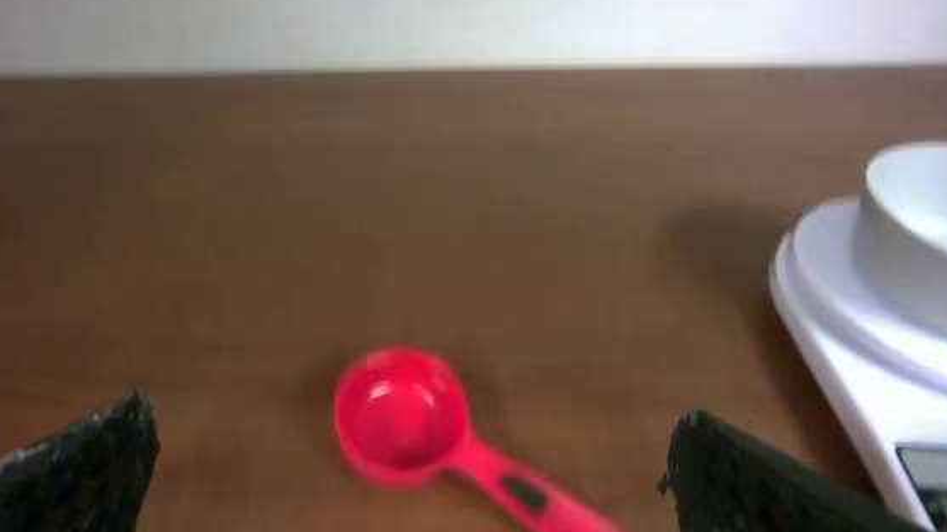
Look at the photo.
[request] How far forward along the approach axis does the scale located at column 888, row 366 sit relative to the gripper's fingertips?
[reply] About 13 centimetres
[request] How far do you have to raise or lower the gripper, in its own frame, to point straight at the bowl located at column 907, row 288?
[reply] Down 6 centimetres
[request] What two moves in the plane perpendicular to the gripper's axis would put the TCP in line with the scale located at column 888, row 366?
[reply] Right 22 centimetres / down 9 centimetres
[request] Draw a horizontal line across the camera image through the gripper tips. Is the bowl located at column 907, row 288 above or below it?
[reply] Above
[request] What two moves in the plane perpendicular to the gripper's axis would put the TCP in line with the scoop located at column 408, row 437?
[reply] Left 1 centimetre; down 12 centimetres
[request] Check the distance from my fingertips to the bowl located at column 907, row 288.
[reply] About 27 centimetres
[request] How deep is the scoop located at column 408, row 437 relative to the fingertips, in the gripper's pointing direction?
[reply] About 12 centimetres
